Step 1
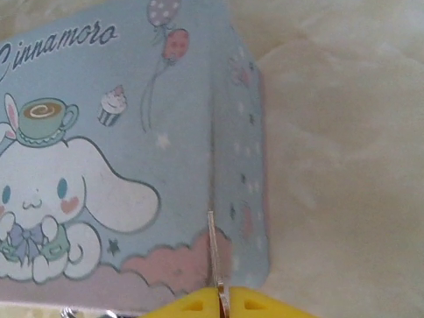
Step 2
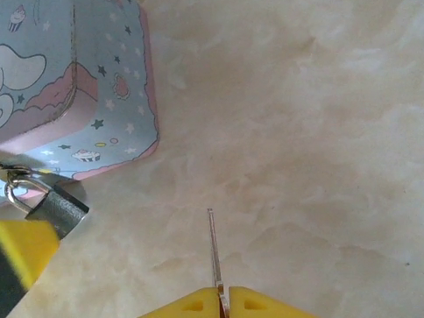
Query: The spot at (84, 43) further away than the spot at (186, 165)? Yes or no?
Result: No
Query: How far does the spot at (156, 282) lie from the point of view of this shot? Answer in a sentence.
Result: Its depth is about 0.204 m.
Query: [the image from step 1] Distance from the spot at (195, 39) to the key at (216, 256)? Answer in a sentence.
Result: It comes to 0.077 m.
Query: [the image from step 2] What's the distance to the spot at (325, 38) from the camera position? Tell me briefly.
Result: Estimated at 0.196 m.
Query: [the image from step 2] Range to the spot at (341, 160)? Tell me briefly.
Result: Close to 0.175 m.
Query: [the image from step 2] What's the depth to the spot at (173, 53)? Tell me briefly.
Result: Roughly 0.245 m from the viewpoint.
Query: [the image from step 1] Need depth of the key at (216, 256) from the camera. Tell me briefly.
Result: Maybe 0.106 m.
